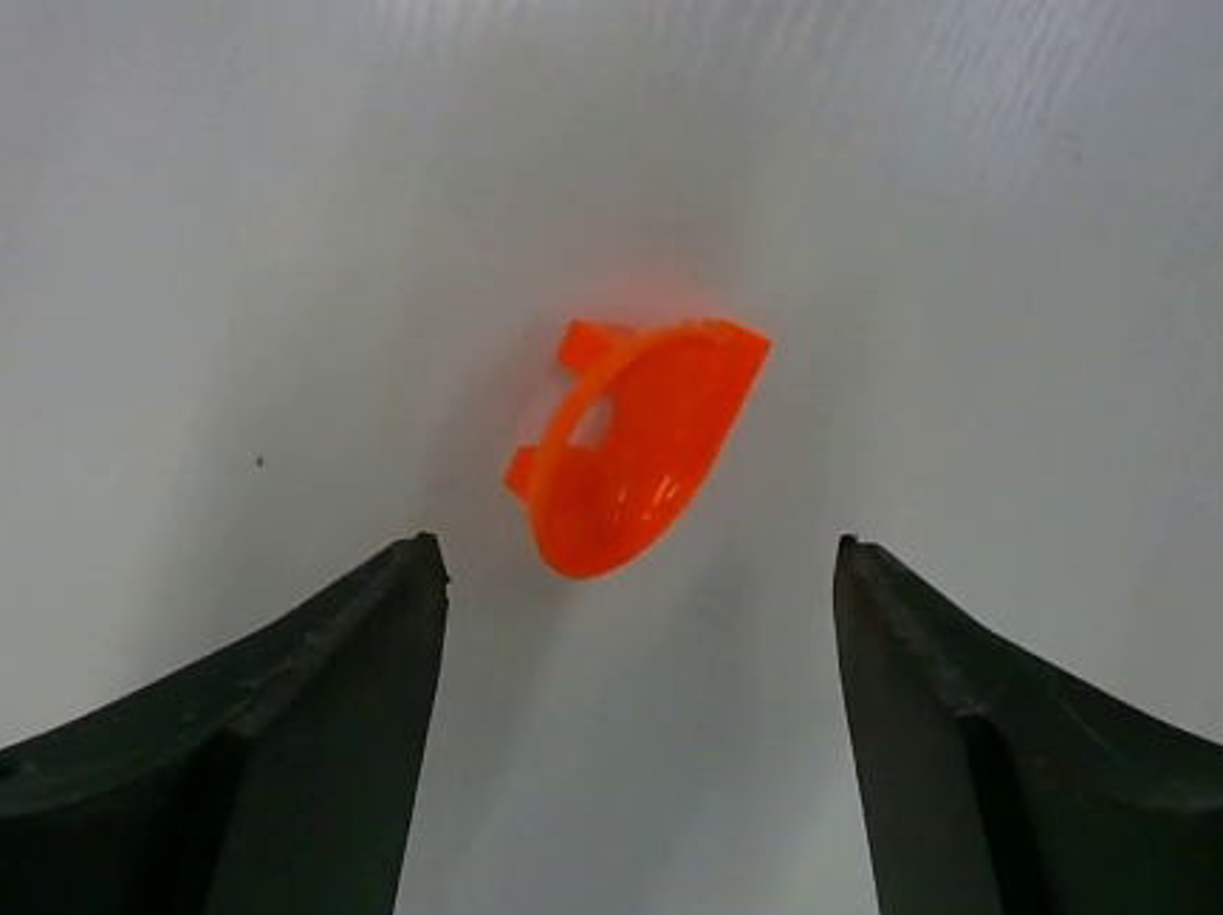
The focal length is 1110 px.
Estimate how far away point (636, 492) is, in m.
0.199
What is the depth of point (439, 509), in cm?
20.1
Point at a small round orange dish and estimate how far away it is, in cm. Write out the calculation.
Location: (603, 498)
Endpoints: (554, 570), (676, 325)
Span in the image = sqrt((676 - 554)^2 + (570 - 325)^2) = 274 px
Real span: about 4.8 cm
Distance from the camera = focal length * real span / span in the image = 1110 * 4.8 / 274 = 19.4 cm
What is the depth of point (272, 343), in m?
0.188
